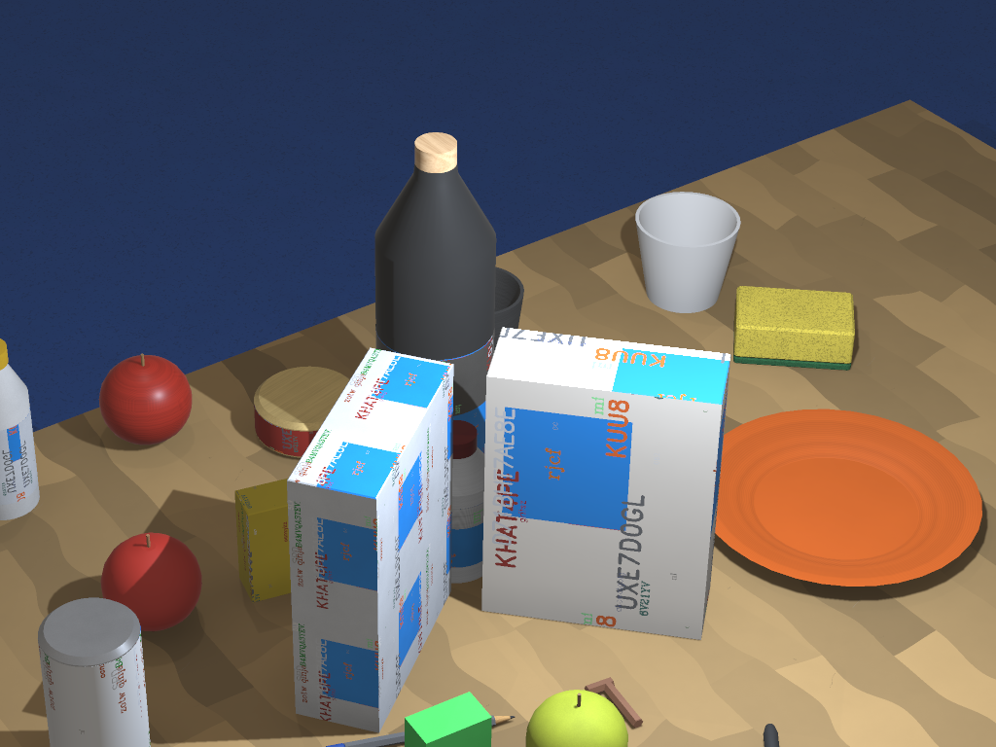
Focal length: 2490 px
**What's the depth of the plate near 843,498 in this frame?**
193 cm

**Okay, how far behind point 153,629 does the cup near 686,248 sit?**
31 cm

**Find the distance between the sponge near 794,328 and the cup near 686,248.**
11 cm

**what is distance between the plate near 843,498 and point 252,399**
48 cm

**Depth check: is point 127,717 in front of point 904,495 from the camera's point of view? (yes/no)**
yes

